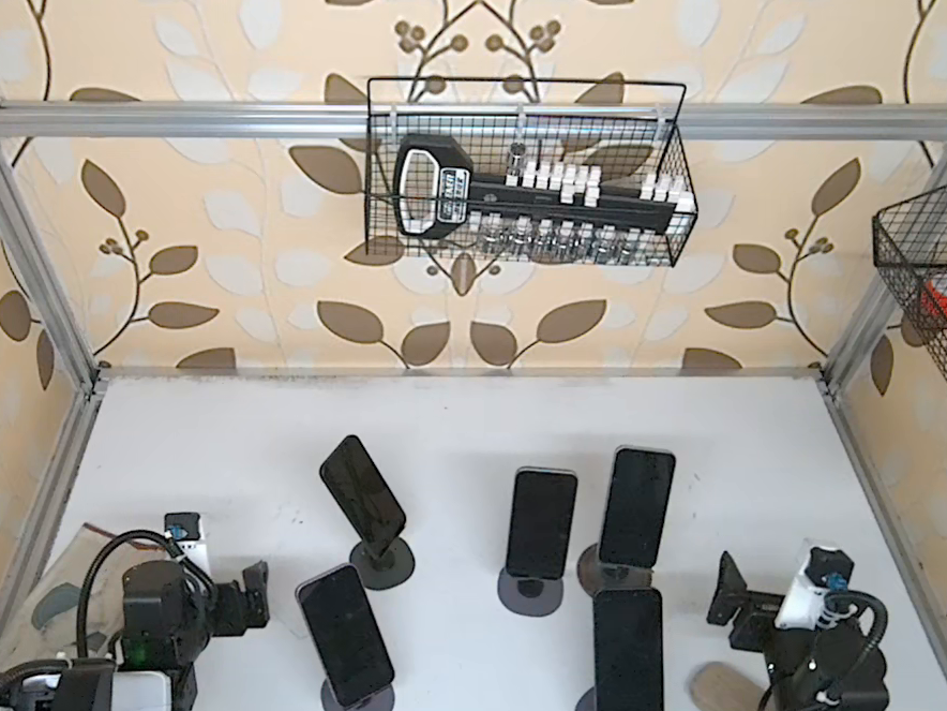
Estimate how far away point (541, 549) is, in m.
0.921
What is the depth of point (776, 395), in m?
1.206
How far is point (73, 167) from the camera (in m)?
1.007
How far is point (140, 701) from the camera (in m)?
0.634
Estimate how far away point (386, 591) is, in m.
0.999
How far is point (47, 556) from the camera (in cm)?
104.0
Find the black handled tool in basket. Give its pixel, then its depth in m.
(438, 192), 0.858 m
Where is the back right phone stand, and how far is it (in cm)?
(597, 575), 99.2 cm
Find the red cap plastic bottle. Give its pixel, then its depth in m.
(943, 292), 0.881 m
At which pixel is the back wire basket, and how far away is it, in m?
(561, 172), 0.825 m
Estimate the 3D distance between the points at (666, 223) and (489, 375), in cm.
43.7
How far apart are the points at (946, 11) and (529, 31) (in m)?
0.445
